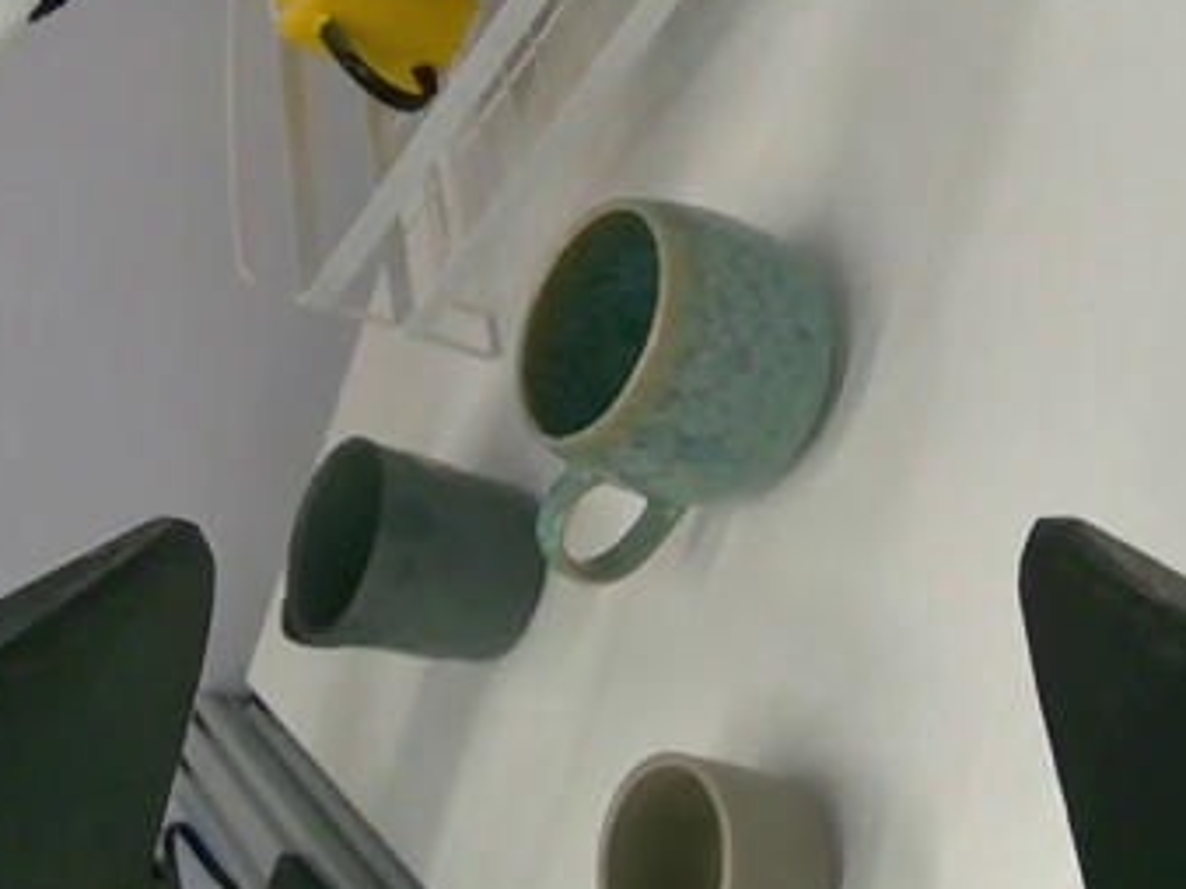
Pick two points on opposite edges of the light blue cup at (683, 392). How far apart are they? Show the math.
Real span ≈ 11.6 cm
Edges: (519, 392), (830, 392)
Apparent span = 830 - 519 = 311 px
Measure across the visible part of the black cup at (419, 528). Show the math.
Real span ≈ 8.3 cm
Edges: (407, 652), (427, 461)
Apparent span = √((427 - 407)² + (652 - 461)²) = 192 px
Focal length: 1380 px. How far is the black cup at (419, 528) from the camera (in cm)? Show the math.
Depth = focal length × real span / apparent span = 1380 × 8.3 / 192 = 59.7 cm
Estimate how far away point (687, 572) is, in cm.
53.6
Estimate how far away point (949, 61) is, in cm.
49.7
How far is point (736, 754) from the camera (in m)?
0.485
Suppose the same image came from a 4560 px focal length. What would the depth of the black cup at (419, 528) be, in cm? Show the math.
Depth = focal length × real span / apparent span = 4560 × 8.3 / 192 = 197.1 cm
